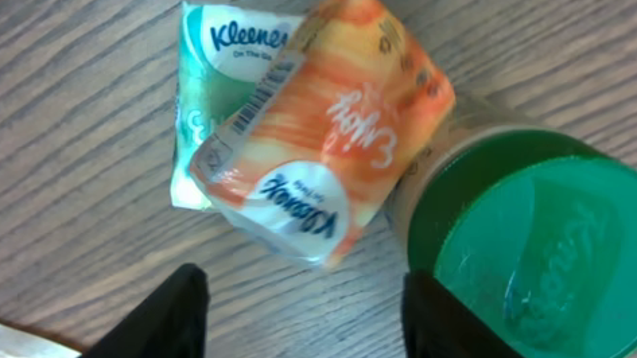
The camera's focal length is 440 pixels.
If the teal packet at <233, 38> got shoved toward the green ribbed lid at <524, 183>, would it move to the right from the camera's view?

yes

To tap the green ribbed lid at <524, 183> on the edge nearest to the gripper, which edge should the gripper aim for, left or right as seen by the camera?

left

